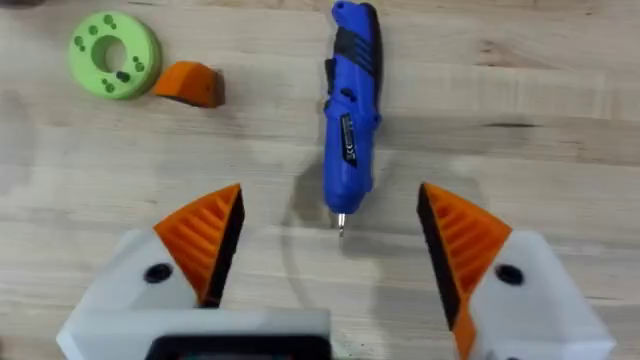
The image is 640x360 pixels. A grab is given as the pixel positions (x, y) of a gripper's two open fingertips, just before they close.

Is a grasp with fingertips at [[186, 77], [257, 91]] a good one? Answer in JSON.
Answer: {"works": false, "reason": "finger_hits_object"}

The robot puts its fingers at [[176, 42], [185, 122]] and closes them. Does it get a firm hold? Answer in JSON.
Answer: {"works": true}

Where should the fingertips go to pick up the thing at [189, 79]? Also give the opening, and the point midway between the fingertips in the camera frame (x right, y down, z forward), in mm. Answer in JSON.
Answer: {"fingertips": [[167, 52], [196, 113]], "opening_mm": 61, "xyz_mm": [-129, -83, 332]}

